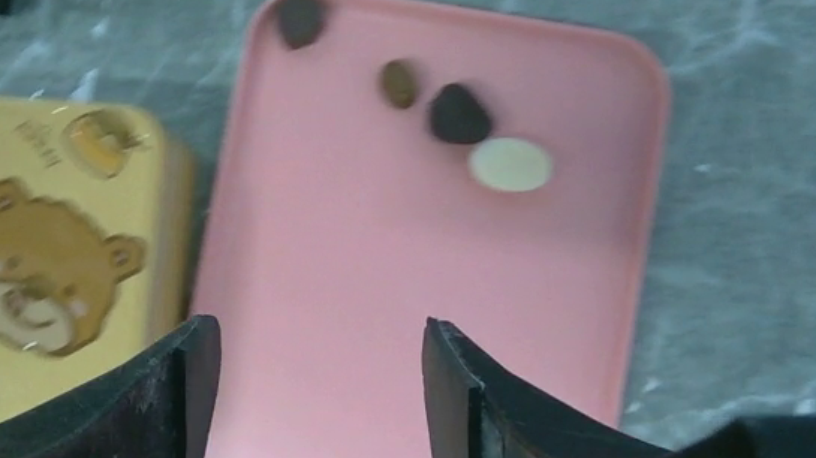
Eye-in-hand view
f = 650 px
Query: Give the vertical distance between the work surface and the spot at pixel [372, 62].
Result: 0.000 meters
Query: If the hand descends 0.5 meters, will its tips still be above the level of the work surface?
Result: no
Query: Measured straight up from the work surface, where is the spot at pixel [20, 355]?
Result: 0.062 meters
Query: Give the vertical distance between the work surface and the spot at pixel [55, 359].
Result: 0.062 meters
